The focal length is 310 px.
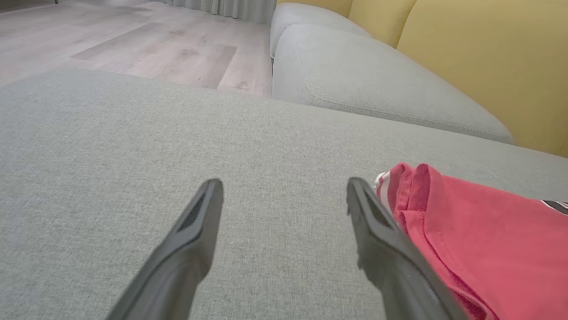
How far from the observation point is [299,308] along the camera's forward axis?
7.67 inches

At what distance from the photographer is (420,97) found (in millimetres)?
760

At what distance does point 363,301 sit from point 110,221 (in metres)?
0.184

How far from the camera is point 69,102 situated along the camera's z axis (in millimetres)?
357

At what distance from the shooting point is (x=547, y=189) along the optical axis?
0.393 metres

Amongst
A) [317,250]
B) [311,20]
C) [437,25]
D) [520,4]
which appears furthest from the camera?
[311,20]

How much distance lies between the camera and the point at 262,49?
2.494 meters

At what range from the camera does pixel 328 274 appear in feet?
0.715

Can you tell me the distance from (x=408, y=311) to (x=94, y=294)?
0.181m

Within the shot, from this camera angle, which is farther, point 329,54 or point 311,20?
point 311,20

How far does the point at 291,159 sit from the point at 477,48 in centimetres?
101.3

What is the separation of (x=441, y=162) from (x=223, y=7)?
12.242 feet

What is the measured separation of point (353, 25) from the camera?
1961mm

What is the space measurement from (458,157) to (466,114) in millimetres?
415

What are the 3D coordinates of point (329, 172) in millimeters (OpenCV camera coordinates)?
(46, 13, 317)

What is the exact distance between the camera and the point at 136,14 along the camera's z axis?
106.68 inches

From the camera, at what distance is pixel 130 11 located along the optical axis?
2.747 meters

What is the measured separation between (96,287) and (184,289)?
0.486 ft

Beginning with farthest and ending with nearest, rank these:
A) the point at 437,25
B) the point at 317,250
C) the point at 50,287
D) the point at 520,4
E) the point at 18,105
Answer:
the point at 437,25 → the point at 520,4 → the point at 18,105 → the point at 317,250 → the point at 50,287

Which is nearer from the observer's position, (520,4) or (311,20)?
(520,4)

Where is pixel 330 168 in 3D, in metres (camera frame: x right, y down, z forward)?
(0.049, 0.008, 0.325)

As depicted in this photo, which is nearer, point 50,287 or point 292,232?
point 50,287

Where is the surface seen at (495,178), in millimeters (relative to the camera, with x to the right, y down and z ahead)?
(261, 23, 380)
